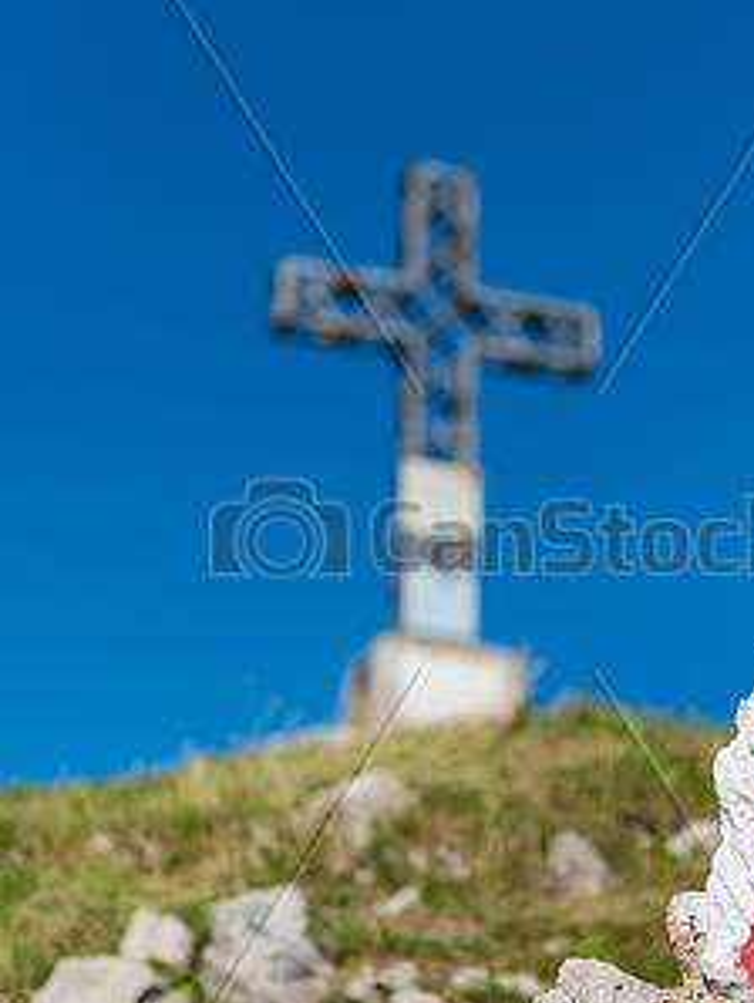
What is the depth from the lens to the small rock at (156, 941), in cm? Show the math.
Opposite edges: (123, 932), (194, 947)
True size parallel to the image plane ≈ 31.8 cm
Size in the image = √((194 − 123)² + (947 − 932)²) = 73 px
Focal length ≈ 1470 px
Depth = focal length × true size ÷ size in the image = 1470 × 31.8 ÷ 73 = 640.4 cm
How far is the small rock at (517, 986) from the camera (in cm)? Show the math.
Opposite edges: (496, 976), (541, 992)
True size parallel to the image plane ≈ 20.3 cm
Size in the image = √((541 − 496)² + (992 − 976)²) = 48 px
Depth = focal length × true size ÷ size in the image = 1470 × 20.3 ÷ 48 = 621.7 cm
